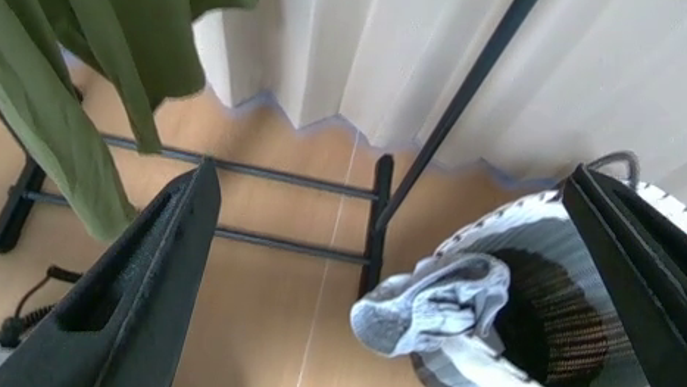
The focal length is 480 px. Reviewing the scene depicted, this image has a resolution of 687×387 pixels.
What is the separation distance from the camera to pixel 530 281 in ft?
3.313

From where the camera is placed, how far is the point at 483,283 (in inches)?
20.12

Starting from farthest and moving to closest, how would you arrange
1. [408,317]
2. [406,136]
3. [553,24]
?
[406,136]
[553,24]
[408,317]

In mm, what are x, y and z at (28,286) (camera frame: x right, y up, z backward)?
(-597, -177, -916)

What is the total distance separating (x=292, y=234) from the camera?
1.052 metres

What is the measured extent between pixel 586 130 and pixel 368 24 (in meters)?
0.530

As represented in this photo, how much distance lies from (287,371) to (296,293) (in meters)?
0.155

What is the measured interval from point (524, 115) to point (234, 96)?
664 mm

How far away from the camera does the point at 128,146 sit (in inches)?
40.83

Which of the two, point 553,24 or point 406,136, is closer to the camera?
point 553,24

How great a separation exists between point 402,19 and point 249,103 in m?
0.450

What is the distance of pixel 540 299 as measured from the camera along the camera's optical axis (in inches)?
39.92

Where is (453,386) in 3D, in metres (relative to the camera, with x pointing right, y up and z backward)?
(0.186, -0.323, -0.778)

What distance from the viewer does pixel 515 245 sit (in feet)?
3.045

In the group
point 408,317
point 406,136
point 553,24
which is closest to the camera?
point 408,317

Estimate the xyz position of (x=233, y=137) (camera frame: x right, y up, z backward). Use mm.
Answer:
(-251, 127, -1117)

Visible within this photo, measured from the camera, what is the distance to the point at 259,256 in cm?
101.1

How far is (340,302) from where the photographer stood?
3.300 feet

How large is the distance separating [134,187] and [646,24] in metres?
1.023

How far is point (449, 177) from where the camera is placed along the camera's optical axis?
117.5 cm

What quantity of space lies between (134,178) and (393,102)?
583mm

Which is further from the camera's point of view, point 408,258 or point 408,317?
point 408,258
